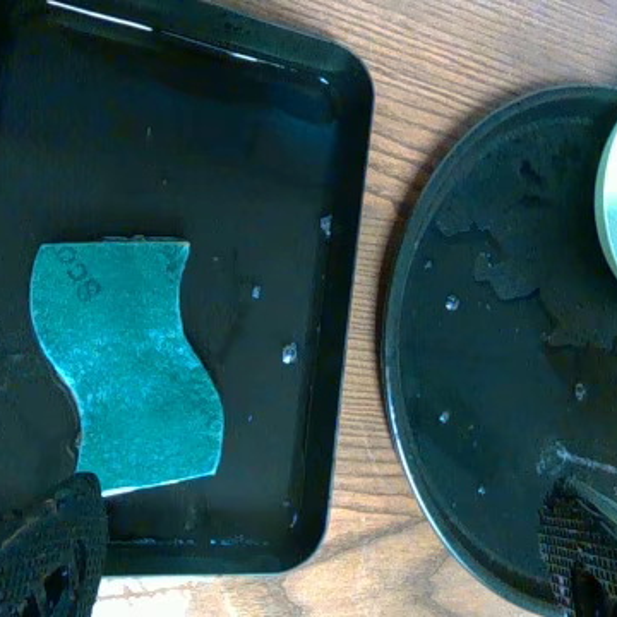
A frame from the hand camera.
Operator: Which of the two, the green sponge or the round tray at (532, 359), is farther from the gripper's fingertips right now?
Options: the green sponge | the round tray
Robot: the round tray
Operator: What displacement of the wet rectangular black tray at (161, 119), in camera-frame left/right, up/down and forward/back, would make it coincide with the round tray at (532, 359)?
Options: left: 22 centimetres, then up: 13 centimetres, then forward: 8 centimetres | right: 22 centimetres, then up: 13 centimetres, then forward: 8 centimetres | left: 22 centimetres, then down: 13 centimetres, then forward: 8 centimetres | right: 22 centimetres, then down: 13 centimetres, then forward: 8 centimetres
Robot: right: 22 centimetres, then down: 13 centimetres, then forward: 8 centimetres
